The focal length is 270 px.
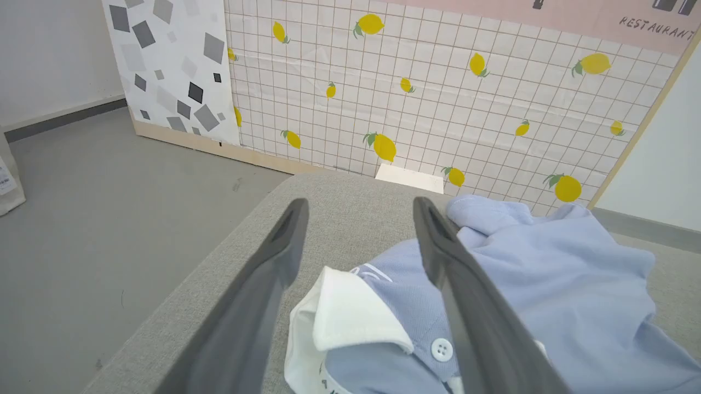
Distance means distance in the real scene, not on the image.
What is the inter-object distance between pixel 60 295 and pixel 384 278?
0.77 metres

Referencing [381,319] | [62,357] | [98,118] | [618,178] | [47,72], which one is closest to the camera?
[381,319]

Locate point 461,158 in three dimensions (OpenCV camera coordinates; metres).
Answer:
(0.342, -0.088, 0.816)

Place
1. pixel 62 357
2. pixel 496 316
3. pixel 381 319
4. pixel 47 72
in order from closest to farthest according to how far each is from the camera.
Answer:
pixel 496 316
pixel 381 319
pixel 62 357
pixel 47 72

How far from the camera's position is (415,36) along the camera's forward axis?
694 millimetres

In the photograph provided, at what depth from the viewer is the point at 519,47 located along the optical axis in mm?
643

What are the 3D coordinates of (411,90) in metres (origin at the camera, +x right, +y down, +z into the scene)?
(0.176, -0.273, 0.761)

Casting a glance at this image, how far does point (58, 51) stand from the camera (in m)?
1.07

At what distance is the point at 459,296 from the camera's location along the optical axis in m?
0.07

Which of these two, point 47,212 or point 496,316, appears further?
point 47,212

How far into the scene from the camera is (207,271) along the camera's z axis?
0.855 feet

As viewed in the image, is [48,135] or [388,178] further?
[48,135]

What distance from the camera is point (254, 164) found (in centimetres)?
104.9

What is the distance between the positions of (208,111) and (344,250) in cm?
92.3

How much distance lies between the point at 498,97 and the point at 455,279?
78.1 centimetres

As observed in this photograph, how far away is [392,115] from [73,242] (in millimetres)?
929

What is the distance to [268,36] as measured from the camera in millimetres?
791

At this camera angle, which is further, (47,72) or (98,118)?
(98,118)

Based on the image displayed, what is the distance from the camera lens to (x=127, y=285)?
0.60 metres

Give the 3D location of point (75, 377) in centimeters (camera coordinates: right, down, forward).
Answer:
(-48.4, 34.0, 44.4)

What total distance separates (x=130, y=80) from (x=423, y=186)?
1141mm

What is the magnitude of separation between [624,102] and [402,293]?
833 millimetres

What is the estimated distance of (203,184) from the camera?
92.4 cm
